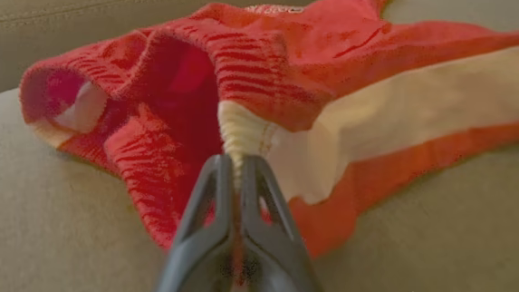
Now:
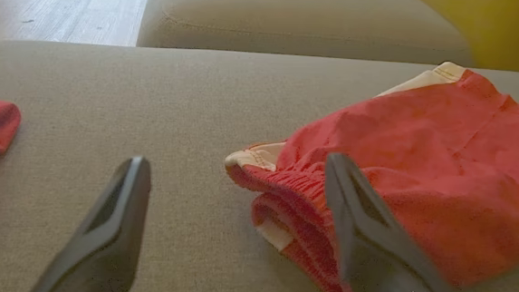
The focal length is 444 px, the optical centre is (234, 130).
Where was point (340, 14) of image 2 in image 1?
out of view
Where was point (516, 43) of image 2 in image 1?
out of view
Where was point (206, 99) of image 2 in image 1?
out of view
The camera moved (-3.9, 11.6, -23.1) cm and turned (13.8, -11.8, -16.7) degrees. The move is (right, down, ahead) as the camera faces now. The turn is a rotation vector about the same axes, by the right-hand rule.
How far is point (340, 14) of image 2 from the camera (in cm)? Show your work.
Match in image 1: out of view, so can't triangulate
Depth ≈ 72.6 cm
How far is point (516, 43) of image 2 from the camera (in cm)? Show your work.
Match in image 1: out of view, so can't triangulate
Depth ≈ 73.4 cm
